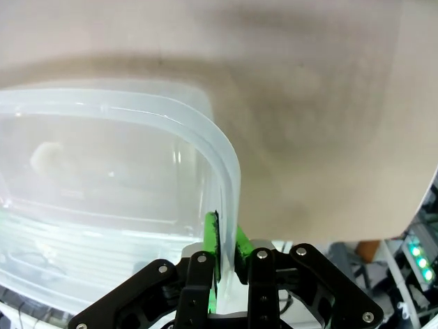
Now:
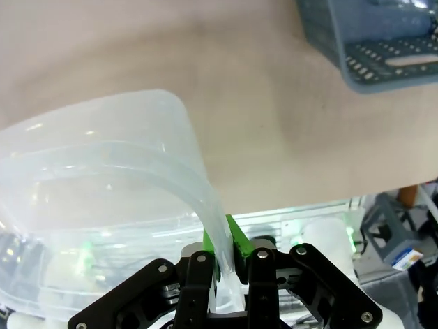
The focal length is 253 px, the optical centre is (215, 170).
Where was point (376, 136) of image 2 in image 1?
[283, 132]
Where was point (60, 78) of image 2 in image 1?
out of view
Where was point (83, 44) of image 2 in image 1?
out of view
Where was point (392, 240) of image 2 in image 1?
hidden
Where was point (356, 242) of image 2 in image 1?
hidden
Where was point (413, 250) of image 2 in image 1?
hidden
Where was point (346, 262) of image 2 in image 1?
hidden
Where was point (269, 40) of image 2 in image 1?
out of view
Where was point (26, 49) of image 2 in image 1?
out of view
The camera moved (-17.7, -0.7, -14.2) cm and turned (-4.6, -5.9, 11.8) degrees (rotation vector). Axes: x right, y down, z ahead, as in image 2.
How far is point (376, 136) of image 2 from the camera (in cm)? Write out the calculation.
Match in image 1: (283, 132)
Lens distortion: too large to triangulate
Depth by eye ~ 32.6 cm
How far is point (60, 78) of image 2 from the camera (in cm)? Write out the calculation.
Match in image 1: out of view, so can't triangulate
Depth by eye ~ 28.4 cm
